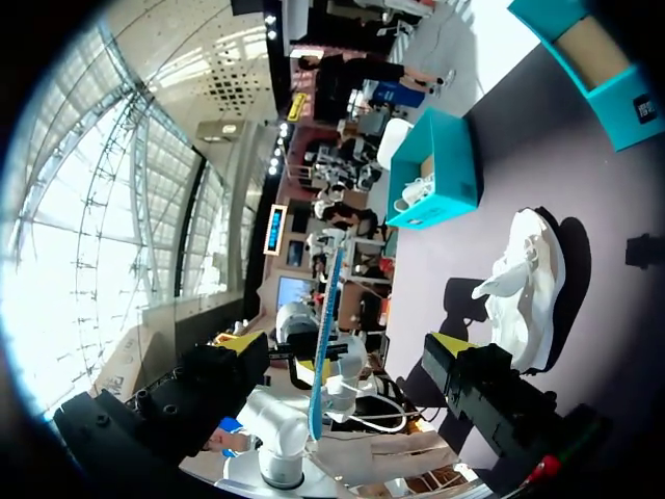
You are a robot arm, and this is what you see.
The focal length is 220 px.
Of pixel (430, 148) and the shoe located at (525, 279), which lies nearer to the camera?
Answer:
The shoe located at (525, 279).
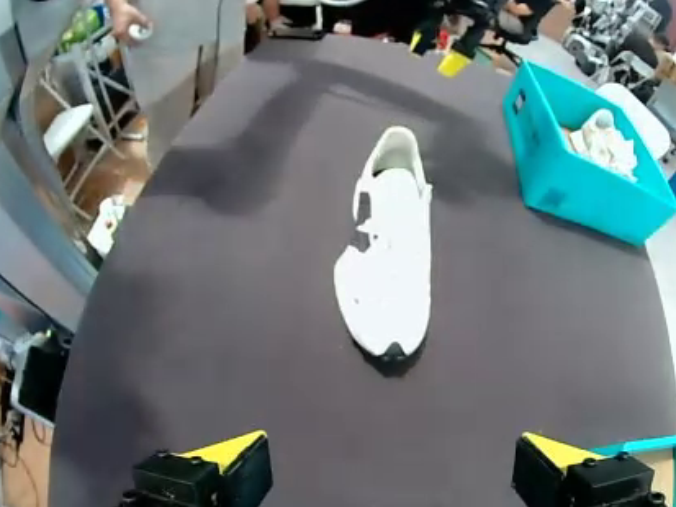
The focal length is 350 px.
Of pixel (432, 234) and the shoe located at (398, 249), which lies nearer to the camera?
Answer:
The shoe located at (398, 249).
